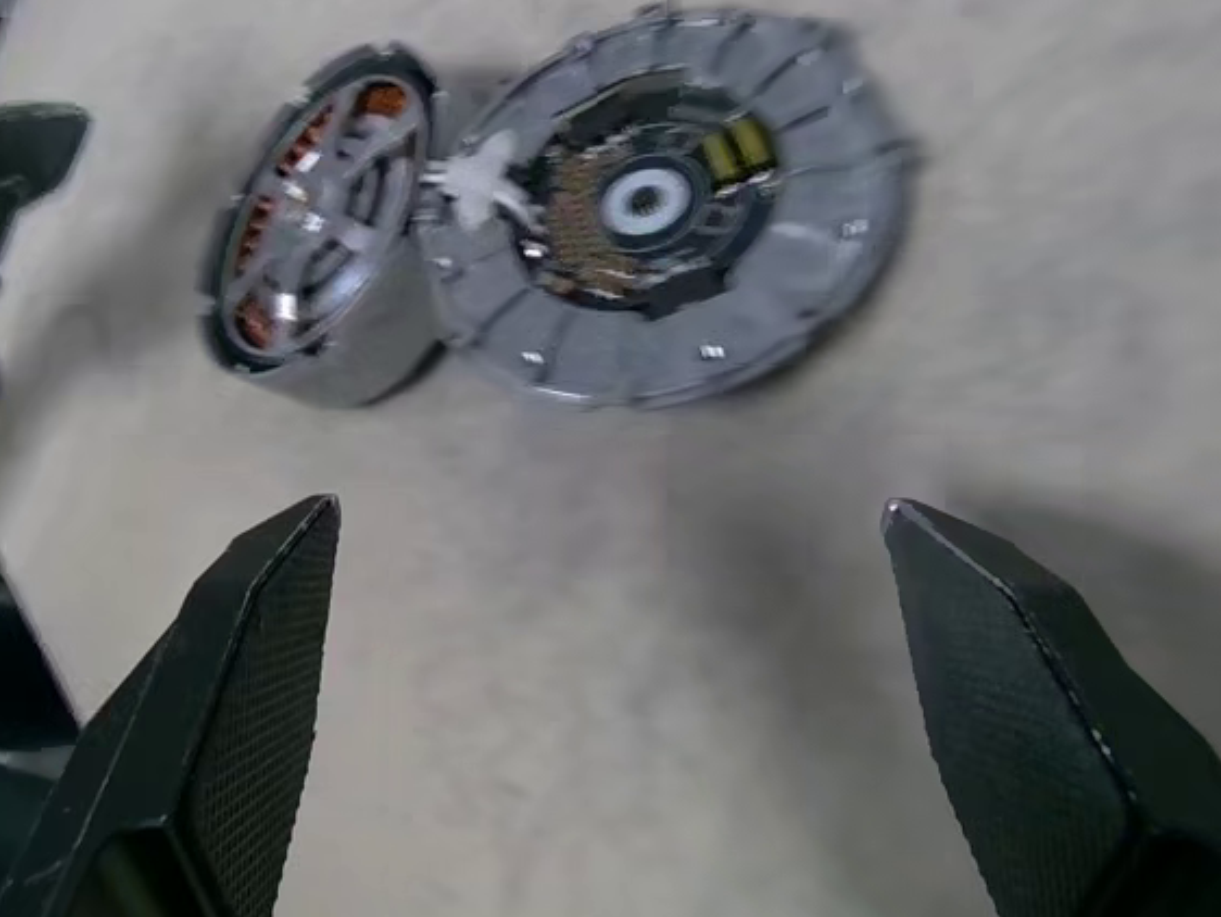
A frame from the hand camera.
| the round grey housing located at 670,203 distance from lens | 6.0 inches |
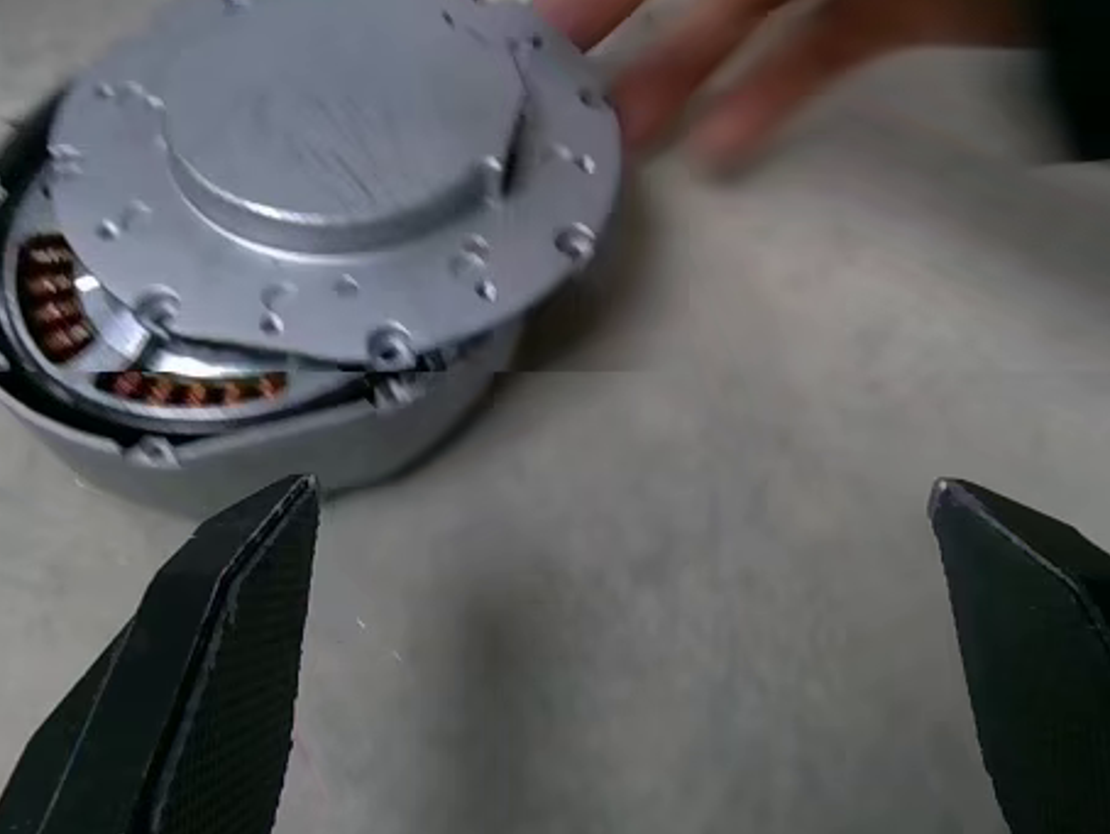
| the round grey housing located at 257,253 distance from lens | 5.5 inches |
